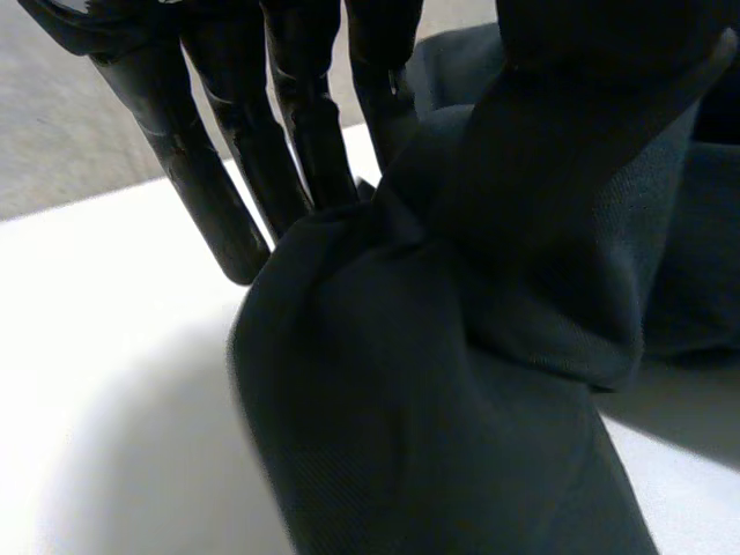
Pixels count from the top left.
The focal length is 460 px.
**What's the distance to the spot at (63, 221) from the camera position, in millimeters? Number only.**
452

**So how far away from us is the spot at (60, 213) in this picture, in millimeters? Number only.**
471

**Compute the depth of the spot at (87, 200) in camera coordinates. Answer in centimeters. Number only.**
50.2

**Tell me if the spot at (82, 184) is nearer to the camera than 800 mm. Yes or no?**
yes

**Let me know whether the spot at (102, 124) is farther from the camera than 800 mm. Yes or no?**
no

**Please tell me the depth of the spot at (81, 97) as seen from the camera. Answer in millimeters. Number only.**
485

